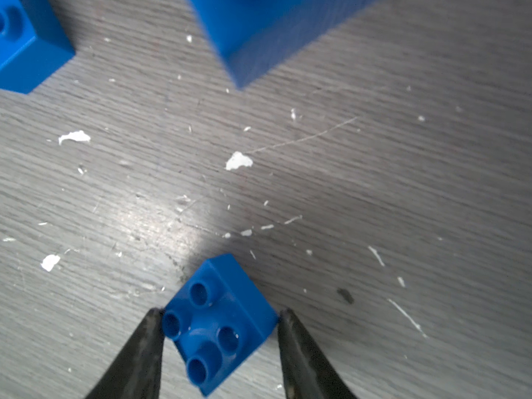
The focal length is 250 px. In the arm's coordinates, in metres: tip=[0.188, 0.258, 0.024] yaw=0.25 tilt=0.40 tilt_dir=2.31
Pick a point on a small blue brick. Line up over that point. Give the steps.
Small blue brick: at (220, 319)
Going straight down, the gripper lands at: (234, 320)
Gap right in the picture ≈ -0.002 m
Gap up in the picture ≈ 0.007 m
Picture right, in the arm's axes = (cos(yaw), sin(yaw)) = (cos(0.25), sin(0.25)) = (0.969, 0.247)
Picture up, in the arm's axes = (-sin(yaw), cos(yaw)) = (-0.247, 0.969)
Move = gap right × picture right + gap up × picture up = -0.002 × (0.969, 0.247) + 0.007 × (-0.247, 0.969) = (-0.004, 0.006) m
Goal = tip + move = (0.188, 0.258) + (-0.004, 0.006) = (0.184, 0.264) m
Length of the move = √((-0.004)² + 0.006²) = 0.007 m
Already lined up (within 0.02 m)? 0.007 < 0.02, so yes
